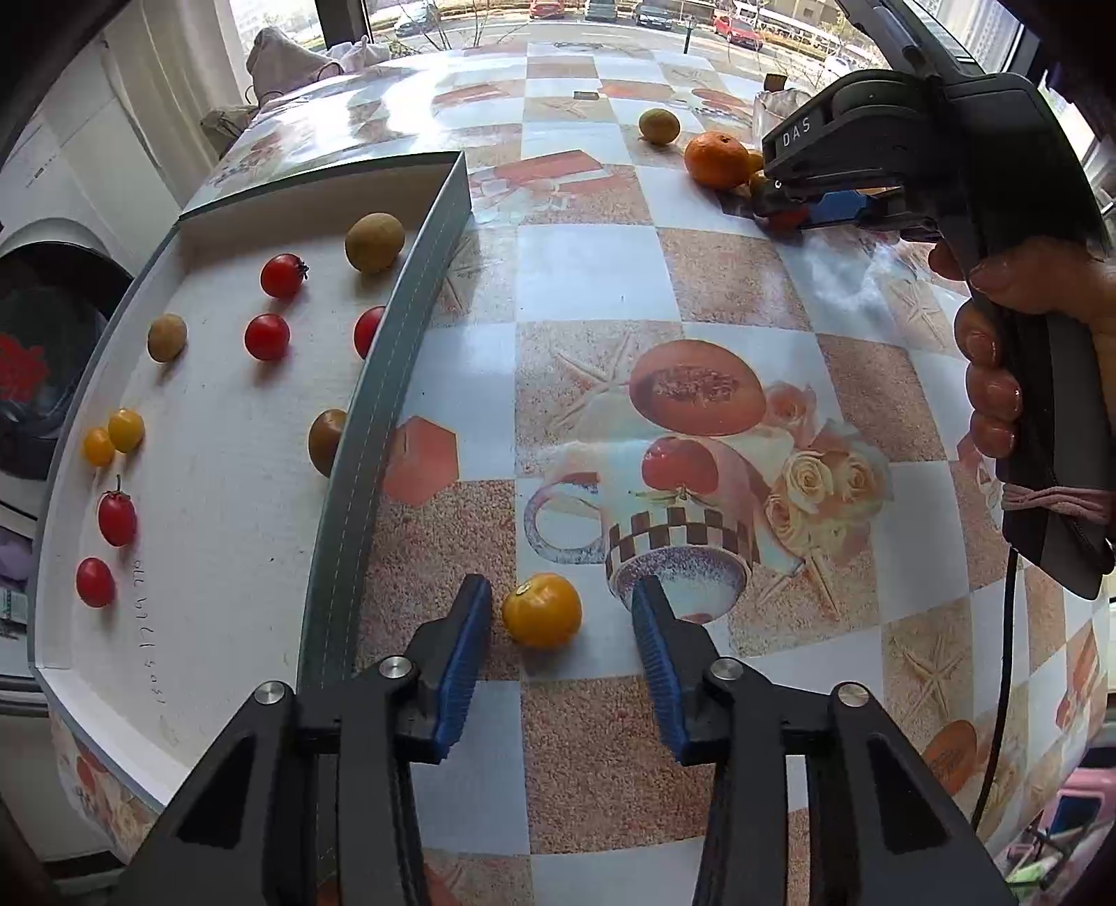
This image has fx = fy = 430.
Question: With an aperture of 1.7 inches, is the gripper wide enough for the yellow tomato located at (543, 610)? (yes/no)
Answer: Yes.

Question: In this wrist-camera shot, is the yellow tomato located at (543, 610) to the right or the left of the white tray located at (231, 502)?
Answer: Right.

